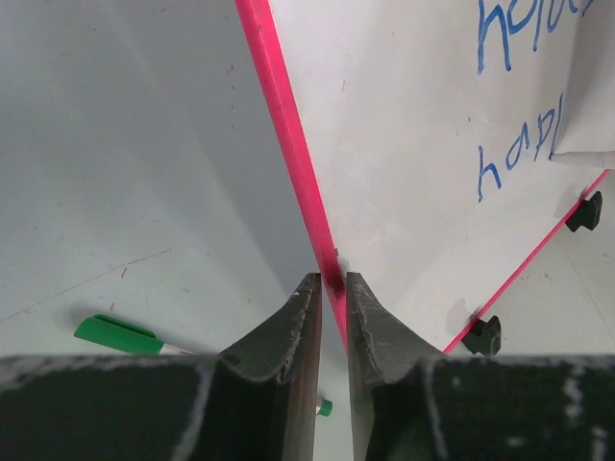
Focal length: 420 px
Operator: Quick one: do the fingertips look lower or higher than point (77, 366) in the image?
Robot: higher
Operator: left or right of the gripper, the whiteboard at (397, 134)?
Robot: right
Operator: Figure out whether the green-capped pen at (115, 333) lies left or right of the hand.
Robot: left
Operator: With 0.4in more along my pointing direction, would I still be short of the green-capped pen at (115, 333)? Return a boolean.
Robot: true
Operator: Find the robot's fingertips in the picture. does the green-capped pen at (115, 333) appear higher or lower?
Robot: lower
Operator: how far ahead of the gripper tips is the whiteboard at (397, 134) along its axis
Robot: 1.4in
